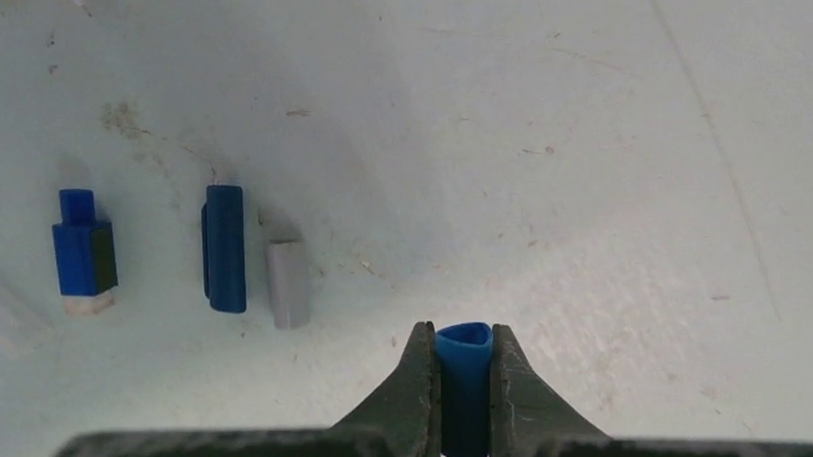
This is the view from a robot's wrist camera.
### Need the stub's length. Report lengths in centimetres.
4.0cm

### Depth comparison between the stub and the small blue pen cap: which is farther?
The stub

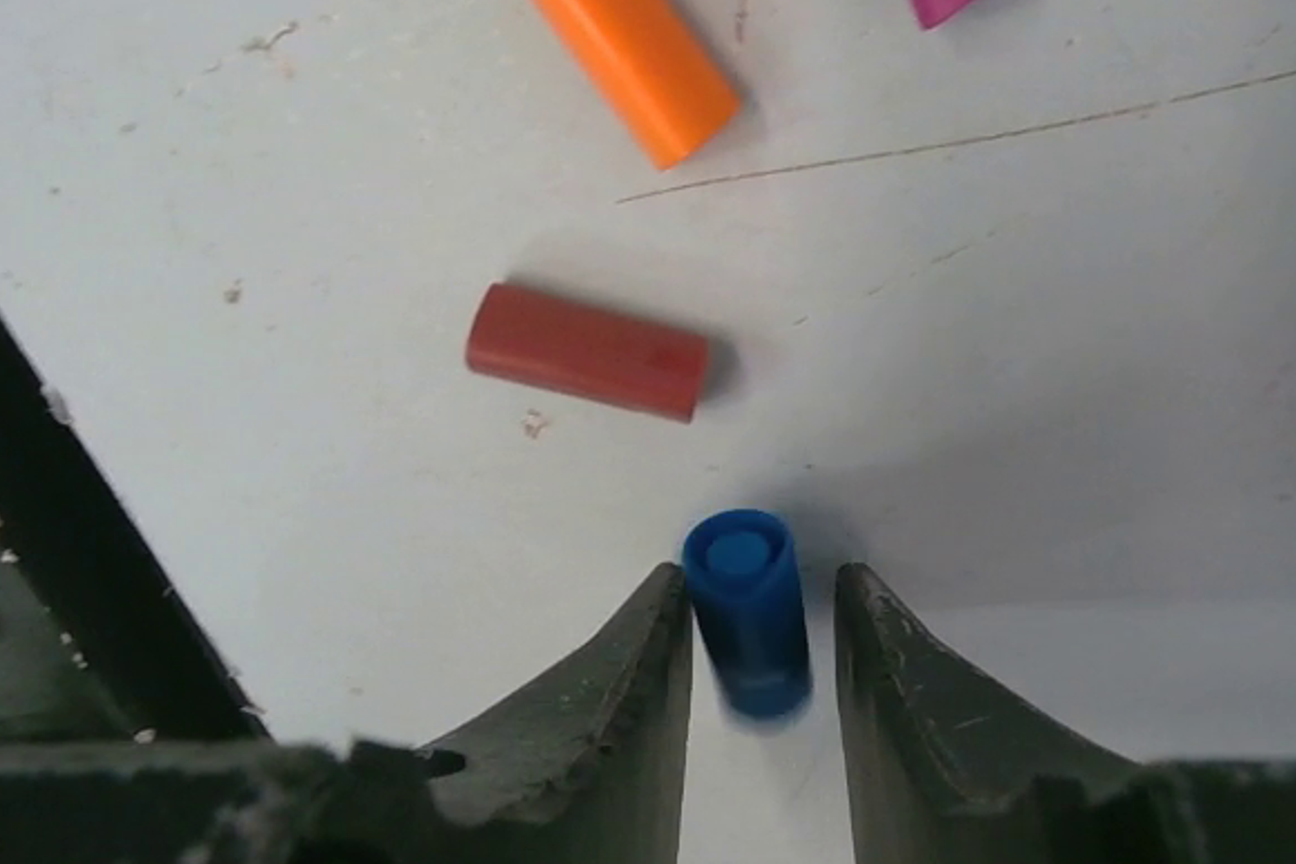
### Need the brown cap at [588, 351]'s length. Report lengths in centimetres.
3.1cm

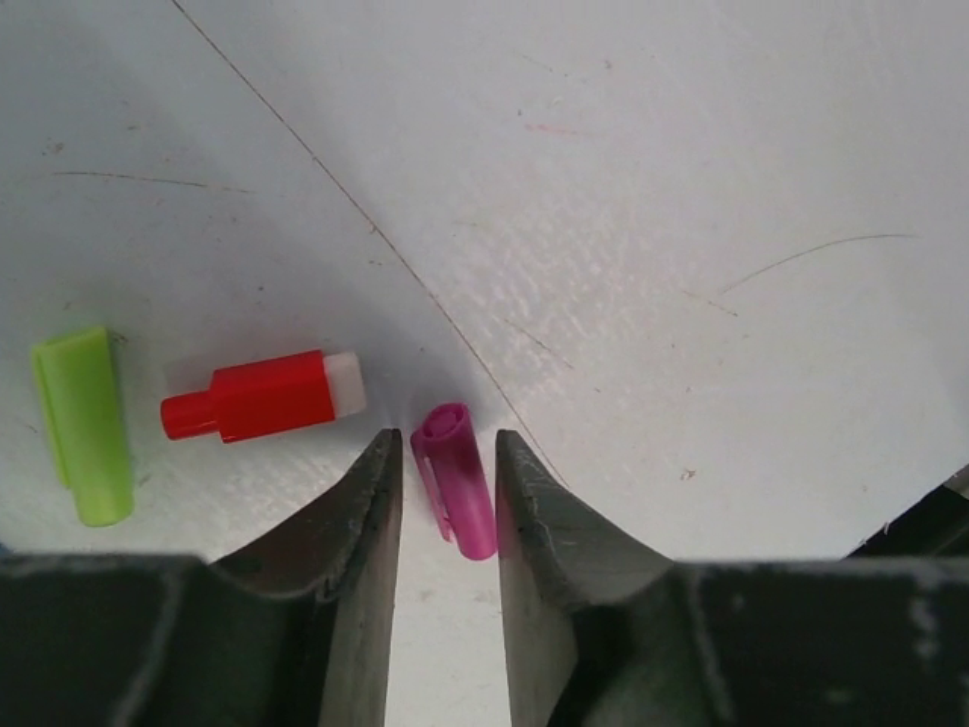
### Need the red cap at [261, 397]'s length. Report lengths in centimetres.
4.1cm

